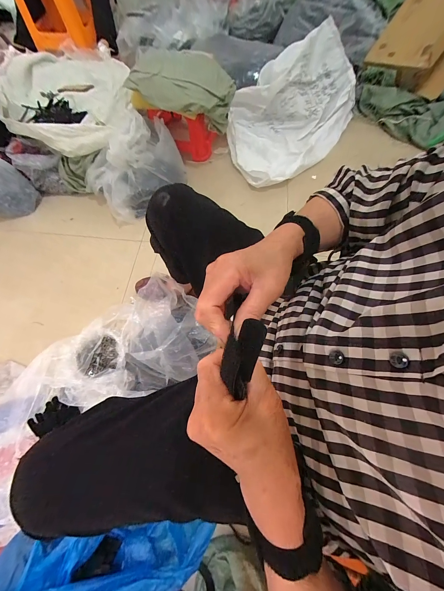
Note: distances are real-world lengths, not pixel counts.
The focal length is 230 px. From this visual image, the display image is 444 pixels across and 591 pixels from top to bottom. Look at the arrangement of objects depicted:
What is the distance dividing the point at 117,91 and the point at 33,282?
1045 mm

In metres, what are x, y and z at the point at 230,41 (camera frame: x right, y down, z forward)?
(0.044, -1.279, 1.173)

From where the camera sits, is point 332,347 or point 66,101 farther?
point 66,101

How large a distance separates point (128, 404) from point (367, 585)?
0.341m

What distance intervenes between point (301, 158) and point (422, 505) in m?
1.263

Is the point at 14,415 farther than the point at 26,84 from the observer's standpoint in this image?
No

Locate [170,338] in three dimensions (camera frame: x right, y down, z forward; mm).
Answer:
(-116, 97, 527)

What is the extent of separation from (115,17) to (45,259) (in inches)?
77.13

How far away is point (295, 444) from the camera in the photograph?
24.8cm

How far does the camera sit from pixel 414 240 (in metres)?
0.205

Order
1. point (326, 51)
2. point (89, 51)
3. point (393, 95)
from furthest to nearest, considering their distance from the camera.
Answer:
point (89, 51) > point (393, 95) > point (326, 51)

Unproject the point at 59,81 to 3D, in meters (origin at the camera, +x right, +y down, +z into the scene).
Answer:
(-0.802, -1.055, 1.148)

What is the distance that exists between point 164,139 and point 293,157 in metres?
0.602

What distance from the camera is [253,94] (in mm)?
1145

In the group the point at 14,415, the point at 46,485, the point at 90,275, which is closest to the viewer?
the point at 46,485

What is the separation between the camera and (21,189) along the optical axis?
3.273 feet

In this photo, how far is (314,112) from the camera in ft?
3.778

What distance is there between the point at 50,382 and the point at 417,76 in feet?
6.617

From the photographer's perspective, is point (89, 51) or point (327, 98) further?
point (89, 51)

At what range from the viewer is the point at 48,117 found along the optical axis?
106.7 cm

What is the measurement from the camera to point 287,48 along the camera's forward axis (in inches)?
40.85

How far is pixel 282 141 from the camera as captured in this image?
3.772 feet

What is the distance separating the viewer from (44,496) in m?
0.275
